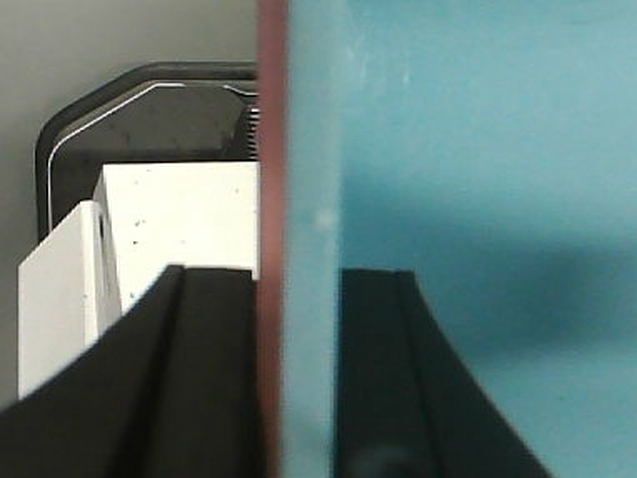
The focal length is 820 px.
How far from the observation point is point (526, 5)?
0.528 ft

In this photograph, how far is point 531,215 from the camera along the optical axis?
0.17 m

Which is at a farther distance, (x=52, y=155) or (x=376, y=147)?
(x=52, y=155)

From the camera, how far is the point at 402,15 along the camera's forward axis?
0.536 feet

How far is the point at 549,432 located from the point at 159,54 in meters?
0.91

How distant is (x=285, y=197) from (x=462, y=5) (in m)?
0.09

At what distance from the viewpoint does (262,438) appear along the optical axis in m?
0.09

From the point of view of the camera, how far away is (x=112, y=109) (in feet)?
3.19

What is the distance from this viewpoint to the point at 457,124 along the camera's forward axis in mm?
167

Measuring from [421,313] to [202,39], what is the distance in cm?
96.9

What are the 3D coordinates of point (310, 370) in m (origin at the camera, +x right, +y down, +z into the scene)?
(-0.001, 0.013, 0.087)

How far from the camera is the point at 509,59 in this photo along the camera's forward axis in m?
0.16

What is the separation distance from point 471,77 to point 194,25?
0.90m

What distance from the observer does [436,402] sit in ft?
0.30

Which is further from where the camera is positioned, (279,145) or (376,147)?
(376,147)

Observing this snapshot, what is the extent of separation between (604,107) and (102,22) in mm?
828

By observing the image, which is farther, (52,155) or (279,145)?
(52,155)

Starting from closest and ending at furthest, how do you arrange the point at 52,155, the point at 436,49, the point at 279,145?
the point at 279,145 < the point at 436,49 < the point at 52,155

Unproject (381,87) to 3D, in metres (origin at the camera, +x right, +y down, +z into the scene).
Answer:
(0.013, -0.031, 0.167)

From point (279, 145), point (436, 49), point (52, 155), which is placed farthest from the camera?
point (52, 155)

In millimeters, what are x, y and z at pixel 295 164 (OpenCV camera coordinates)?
(-2, -8, 85)

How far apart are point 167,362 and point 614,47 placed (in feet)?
0.38

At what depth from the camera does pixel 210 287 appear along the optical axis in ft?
0.37
